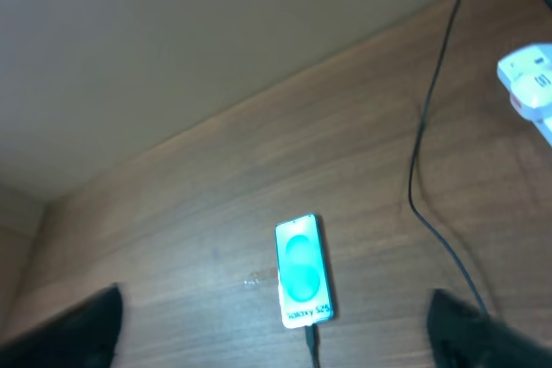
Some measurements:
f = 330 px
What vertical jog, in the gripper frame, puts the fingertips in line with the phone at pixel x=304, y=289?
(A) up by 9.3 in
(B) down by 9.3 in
B
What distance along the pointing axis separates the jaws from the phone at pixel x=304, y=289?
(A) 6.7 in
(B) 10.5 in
B
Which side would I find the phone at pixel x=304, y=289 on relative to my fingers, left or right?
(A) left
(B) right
B
